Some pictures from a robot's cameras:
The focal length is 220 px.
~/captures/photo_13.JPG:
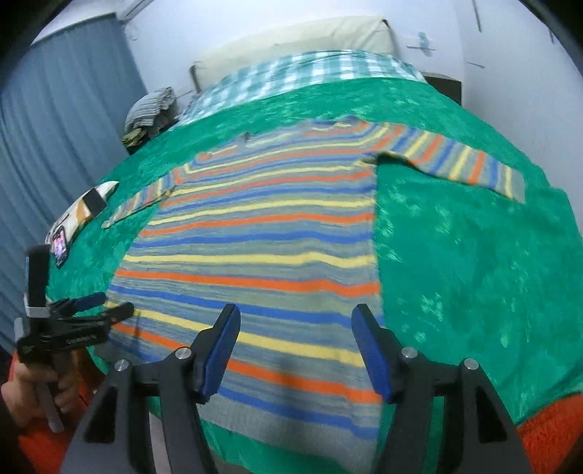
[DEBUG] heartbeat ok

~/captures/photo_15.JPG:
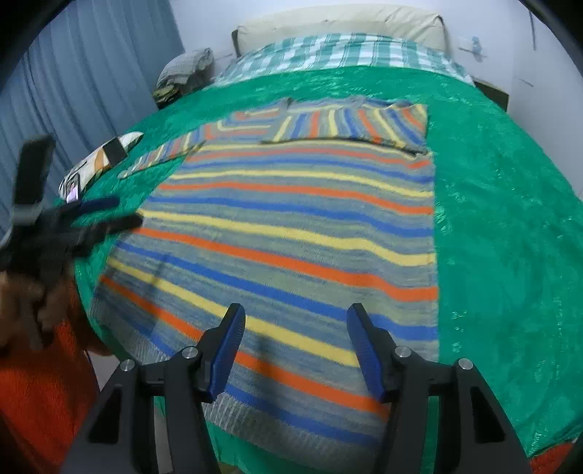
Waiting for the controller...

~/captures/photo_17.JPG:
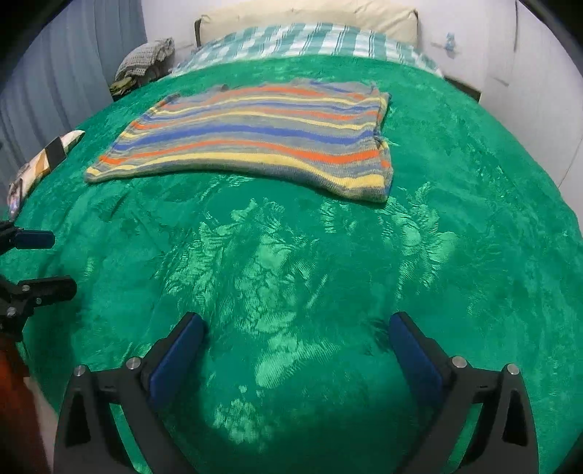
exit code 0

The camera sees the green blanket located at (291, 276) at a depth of 117 mm.
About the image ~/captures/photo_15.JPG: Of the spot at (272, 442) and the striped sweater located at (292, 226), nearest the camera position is the spot at (272, 442).
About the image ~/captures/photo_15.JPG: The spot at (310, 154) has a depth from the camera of 258 mm.
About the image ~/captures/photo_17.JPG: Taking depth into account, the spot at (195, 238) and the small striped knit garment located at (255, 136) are 125 mm apart.
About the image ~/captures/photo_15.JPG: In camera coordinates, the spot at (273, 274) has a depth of 166 mm.
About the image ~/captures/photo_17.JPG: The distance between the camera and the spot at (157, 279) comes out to 118 mm.
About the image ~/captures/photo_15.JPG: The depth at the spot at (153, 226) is 237 mm.
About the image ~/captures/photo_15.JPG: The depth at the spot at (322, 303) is 146 mm.
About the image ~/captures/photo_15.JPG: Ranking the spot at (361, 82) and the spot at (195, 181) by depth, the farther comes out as the spot at (361, 82).
